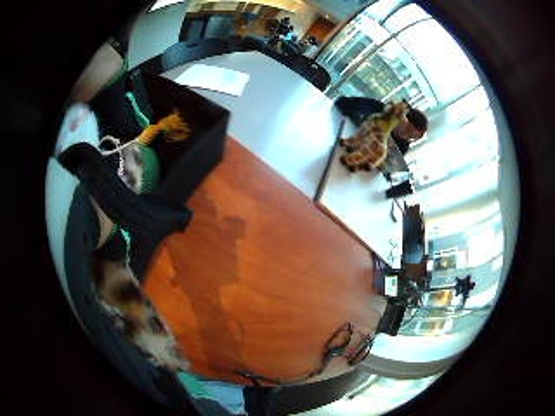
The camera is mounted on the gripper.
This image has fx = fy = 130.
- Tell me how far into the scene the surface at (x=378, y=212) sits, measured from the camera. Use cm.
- Close to 52.8 cm.
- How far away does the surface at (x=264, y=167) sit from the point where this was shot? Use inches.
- Approximately 13.3 in.
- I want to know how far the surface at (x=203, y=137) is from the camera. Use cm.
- About 14.8 cm from the camera.
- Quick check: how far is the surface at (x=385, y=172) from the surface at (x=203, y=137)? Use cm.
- Just about 88.6 cm.
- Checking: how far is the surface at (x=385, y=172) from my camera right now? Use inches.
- I'd say 25.3 in.
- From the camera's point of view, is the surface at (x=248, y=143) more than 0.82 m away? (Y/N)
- N
